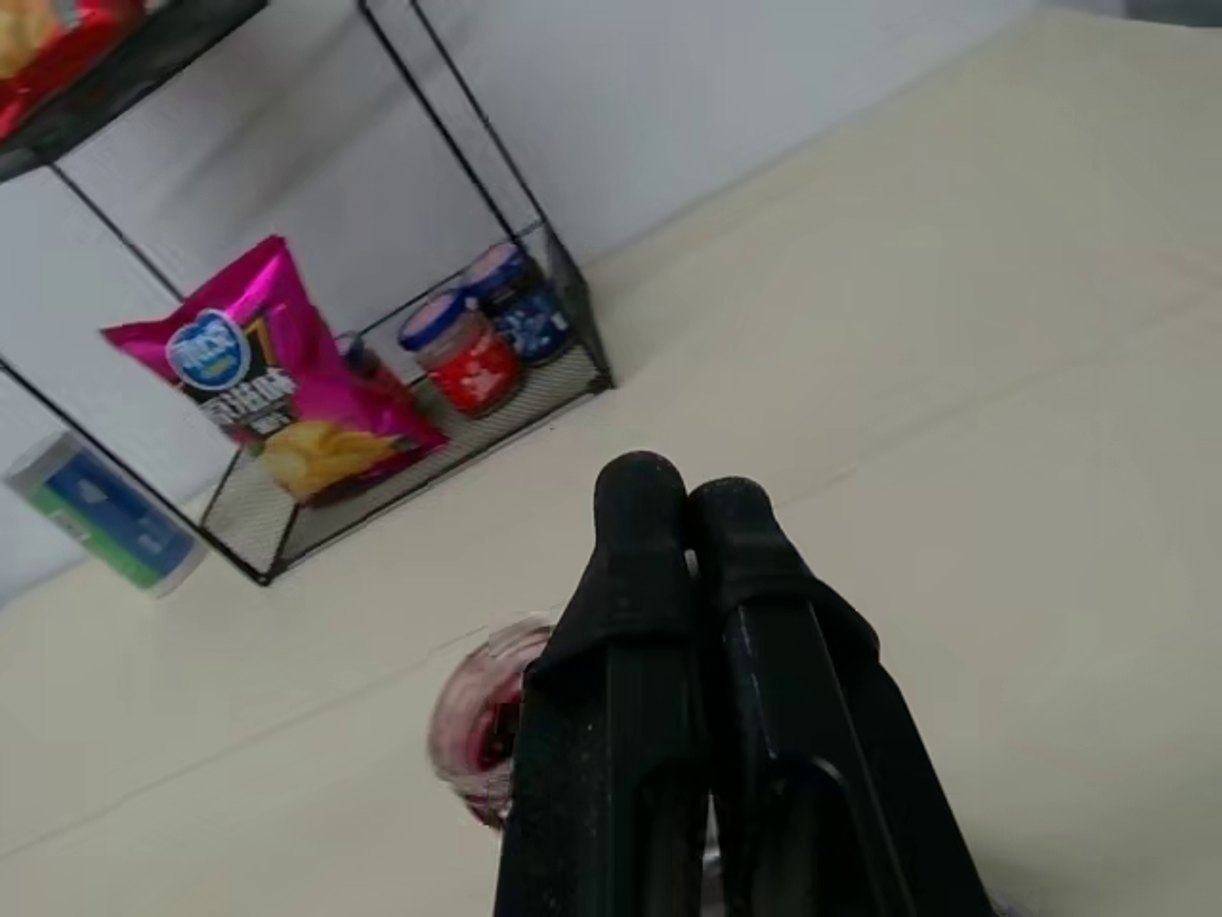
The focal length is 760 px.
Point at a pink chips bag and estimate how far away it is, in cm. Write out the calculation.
Pixel: (249, 352)
Endpoints: (198, 293), (353, 483)
Size in the image = sqrt((353 - 198)^2 + (483 - 293)^2) = 245 px
Actual size ≈ 16.0 cm
Depth = focal length * actual size / size in the image = 760 * 16.0 / 245 = 49.6 cm
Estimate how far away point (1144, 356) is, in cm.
29.2
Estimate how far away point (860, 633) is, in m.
0.071
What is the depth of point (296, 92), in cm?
57.9
